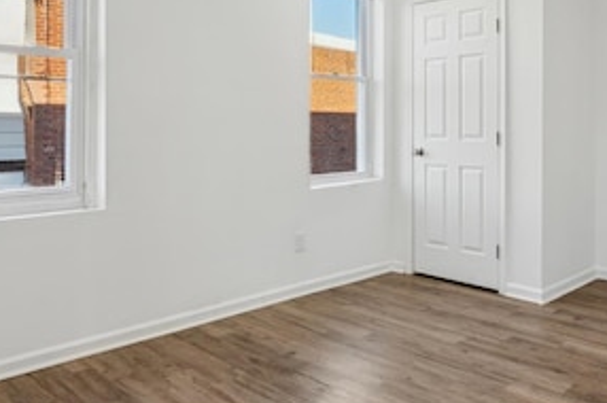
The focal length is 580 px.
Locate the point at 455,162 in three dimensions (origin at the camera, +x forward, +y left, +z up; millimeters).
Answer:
(4334, -1172, 303)

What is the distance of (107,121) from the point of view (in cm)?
343

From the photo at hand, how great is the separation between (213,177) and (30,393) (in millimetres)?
1450

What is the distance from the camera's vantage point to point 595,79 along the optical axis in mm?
4237

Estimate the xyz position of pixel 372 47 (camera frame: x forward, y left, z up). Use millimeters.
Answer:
(4736, -587, 1286)

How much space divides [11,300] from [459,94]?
302cm

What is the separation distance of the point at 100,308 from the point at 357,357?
1420mm

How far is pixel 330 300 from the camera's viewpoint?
4210mm

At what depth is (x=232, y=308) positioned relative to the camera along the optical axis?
3998mm

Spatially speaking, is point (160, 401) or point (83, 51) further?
point (83, 51)

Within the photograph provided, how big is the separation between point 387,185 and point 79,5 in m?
2.57

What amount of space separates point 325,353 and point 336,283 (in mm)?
1285

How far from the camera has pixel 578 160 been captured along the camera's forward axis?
412cm

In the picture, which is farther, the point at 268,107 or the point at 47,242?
the point at 268,107

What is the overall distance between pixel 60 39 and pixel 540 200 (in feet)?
10.1

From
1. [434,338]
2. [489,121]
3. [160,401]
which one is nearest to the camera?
[160,401]

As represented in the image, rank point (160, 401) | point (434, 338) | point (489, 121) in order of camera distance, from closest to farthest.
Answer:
point (160, 401) < point (434, 338) < point (489, 121)

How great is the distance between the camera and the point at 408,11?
14.9ft

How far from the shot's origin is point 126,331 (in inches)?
142

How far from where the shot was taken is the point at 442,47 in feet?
14.2

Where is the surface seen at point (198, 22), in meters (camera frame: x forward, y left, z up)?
(3.67, 0.62, 1.11)

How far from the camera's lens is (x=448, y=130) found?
4.35 meters

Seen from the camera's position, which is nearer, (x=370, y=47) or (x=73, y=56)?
(x=73, y=56)
